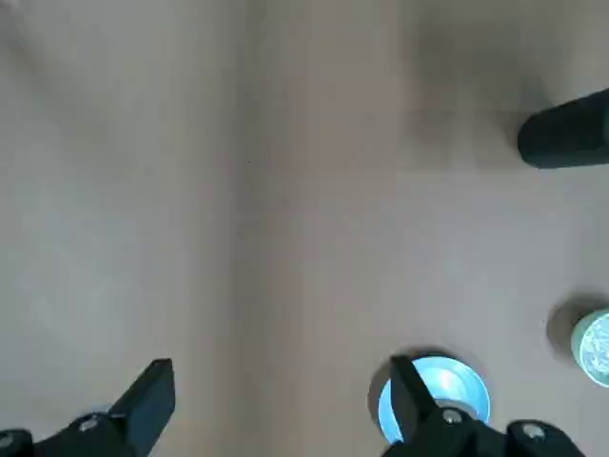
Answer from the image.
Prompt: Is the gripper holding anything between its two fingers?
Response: No, nothing is between them

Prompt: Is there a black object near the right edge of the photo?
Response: Yes, there is

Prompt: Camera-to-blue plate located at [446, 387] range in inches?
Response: 26.3 inches

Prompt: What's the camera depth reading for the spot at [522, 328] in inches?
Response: 26.0 inches

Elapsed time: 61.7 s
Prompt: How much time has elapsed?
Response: The elapsed time is 61.7 seconds.

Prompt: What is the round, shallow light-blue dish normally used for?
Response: Holding or serving food

